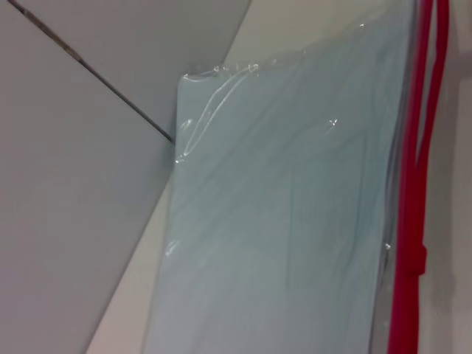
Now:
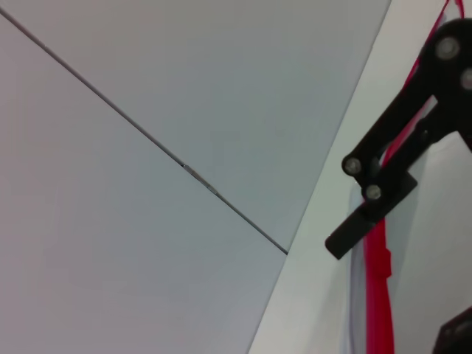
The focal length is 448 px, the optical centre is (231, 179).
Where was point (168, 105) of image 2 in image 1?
out of view
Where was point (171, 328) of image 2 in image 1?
[19, 228]
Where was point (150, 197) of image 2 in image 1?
out of view
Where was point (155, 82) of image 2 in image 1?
out of view
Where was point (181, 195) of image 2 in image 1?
[25, 55]
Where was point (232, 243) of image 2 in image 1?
[107, 128]
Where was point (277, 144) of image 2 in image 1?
[169, 11]
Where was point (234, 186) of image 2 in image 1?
[109, 55]
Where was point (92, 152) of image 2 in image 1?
out of view
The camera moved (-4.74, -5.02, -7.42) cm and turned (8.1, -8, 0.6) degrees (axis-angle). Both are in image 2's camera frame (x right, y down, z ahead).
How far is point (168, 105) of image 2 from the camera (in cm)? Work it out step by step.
Same point in image 1: out of view, so can't triangulate
Depth by eye ≈ 38.4 cm
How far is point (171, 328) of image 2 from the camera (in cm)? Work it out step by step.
Same point in image 1: (19, 228)
Lens distortion: small
Corrected for the turn = (19, 228) rotated by (-8.1, 8, -0.6) degrees = (88, 291)
Parallax in x = 88 − 171 = -83 px
Pixels from centre = 88 − 231 = -143 px
Depth = (focal length × move right − pixels from centre × move ahead) / parallax = (448 × (-4.74) − (-143) × (-7.42)) / (-83) = (-2123.52 − 1061.06) / (-83) = -3184.58 / (-83) = 38.4 cm
